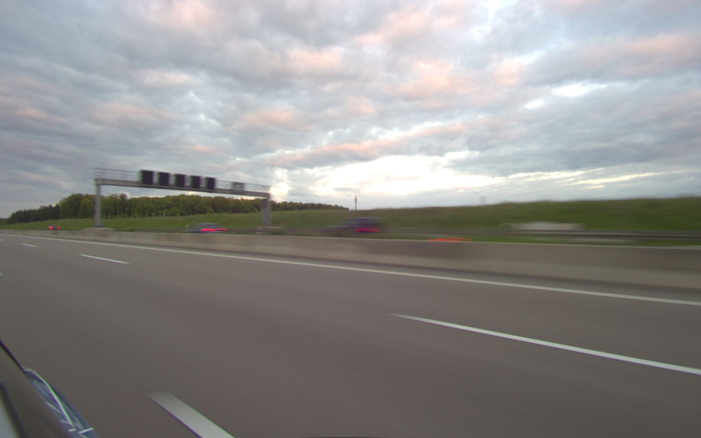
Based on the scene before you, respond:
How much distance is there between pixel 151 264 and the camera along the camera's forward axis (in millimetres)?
13184

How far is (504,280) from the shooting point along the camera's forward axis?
8.33 metres

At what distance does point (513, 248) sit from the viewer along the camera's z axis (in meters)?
9.24

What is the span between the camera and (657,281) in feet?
23.8

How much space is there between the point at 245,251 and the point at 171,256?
3.43m

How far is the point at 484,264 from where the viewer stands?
9590 mm

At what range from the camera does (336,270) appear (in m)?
10.9

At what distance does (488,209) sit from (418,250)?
25981mm

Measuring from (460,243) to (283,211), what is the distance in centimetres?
4922

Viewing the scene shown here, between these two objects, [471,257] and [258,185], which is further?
[258,185]

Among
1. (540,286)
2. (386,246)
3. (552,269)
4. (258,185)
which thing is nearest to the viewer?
(540,286)

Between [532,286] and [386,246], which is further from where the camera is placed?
[386,246]

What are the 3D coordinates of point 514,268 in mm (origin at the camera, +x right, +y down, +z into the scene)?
(4220, 1220, 9082)

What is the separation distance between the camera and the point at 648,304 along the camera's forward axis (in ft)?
19.7

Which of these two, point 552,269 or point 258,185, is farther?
point 258,185

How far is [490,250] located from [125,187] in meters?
38.7

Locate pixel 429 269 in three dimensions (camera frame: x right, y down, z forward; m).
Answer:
(2.45, 1.44, 10.52)

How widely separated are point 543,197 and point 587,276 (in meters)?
27.9

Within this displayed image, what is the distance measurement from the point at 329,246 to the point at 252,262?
2.87 m

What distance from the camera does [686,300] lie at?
243 inches

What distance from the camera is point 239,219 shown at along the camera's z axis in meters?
61.1

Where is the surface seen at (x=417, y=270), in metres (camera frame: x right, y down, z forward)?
(2.03, 1.44, 10.19)

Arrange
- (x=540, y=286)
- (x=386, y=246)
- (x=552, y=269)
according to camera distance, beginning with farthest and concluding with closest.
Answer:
(x=386, y=246) > (x=552, y=269) > (x=540, y=286)
